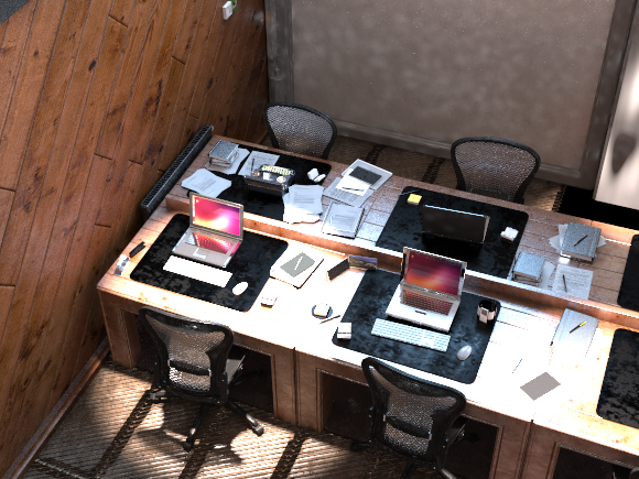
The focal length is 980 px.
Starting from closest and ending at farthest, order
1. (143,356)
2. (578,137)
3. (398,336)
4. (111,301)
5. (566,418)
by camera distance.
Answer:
1. (566,418)
2. (398,336)
3. (111,301)
4. (143,356)
5. (578,137)

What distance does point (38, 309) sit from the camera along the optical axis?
5739mm

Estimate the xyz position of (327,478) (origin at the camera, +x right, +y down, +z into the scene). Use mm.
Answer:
(45, 1443, 5961)

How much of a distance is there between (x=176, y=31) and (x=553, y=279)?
2.93 m

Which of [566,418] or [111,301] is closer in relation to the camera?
[566,418]

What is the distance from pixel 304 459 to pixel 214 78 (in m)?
2.94

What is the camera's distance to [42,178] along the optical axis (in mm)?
5434

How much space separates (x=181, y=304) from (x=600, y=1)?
3596 mm

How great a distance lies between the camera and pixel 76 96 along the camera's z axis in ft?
18.2

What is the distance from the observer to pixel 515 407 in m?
5.43

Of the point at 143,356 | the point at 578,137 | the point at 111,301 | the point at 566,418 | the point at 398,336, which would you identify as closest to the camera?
the point at 566,418

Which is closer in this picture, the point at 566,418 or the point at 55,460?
the point at 566,418

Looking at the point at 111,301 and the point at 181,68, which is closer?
the point at 111,301

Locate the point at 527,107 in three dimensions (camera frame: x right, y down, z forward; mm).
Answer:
(1594, -1023, 7720)

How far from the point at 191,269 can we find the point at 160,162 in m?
1.00

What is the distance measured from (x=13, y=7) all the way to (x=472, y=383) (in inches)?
125

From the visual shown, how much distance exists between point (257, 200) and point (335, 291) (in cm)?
101

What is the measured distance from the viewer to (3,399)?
18.4ft

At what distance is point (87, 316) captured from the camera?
20.8 ft

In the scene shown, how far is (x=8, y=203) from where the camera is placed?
5177 mm

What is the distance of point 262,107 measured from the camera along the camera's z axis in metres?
8.42

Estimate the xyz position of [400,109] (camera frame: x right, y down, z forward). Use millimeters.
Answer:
(664, -1077, 8169)

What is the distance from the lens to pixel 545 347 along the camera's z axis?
5748mm
